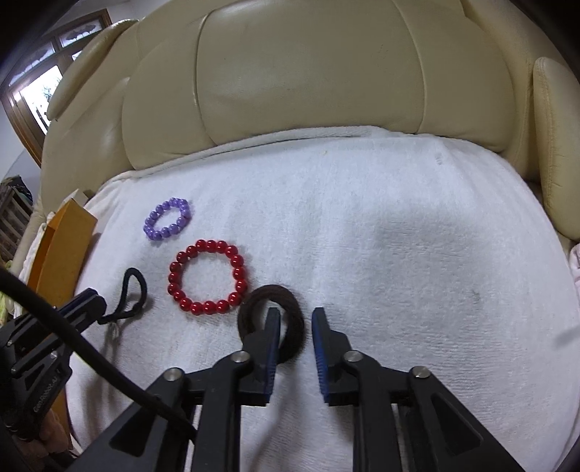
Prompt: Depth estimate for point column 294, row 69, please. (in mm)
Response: 185 millimeters

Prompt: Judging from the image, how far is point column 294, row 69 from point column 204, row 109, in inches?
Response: 4.8 inches

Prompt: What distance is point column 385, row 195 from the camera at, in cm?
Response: 15.7 centimeters

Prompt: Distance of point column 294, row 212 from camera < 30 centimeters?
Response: yes

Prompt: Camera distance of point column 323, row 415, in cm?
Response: 9.3 centimeters

